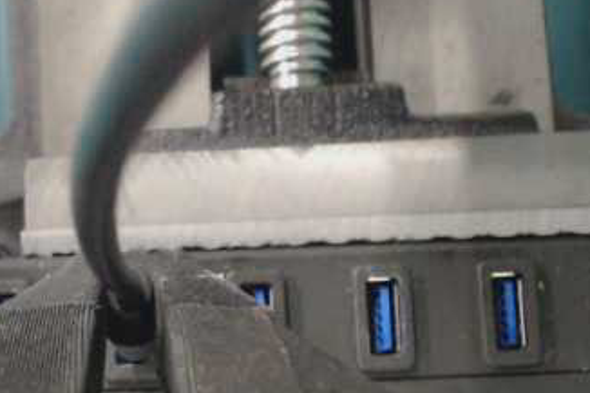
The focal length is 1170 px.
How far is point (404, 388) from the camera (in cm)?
19.2
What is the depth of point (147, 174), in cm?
19.7
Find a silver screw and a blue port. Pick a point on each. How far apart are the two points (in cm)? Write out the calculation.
Silver screw: at (294, 28), depth: about 21.1 cm
Blue port: at (382, 287), depth: about 19.5 cm
Difference in the image plane: about 4.8 cm
Depth difference = 21.1 - 19.5 = 1.6 cm
Total distance = sqrt(difference in the image plane^2 + depth difference^2) = sqrt(4.8^2 + 1.6^2) = 5.1 cm
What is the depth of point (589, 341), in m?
0.193
